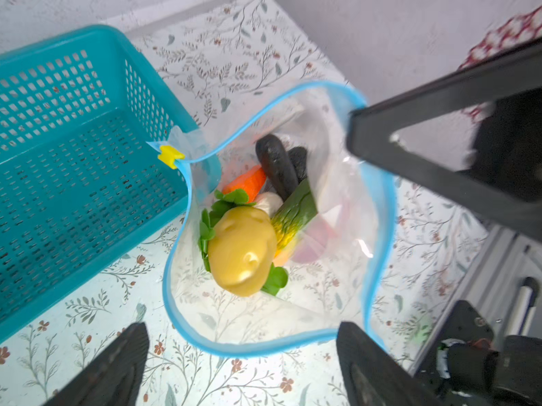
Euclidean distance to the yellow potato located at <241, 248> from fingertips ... 11.5 cm
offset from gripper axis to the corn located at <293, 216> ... Right: 6.2 cm, then down: 4.5 cm
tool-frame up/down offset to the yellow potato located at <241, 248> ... Down: 4.0 cm
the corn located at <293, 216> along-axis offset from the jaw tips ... 17.1 cm
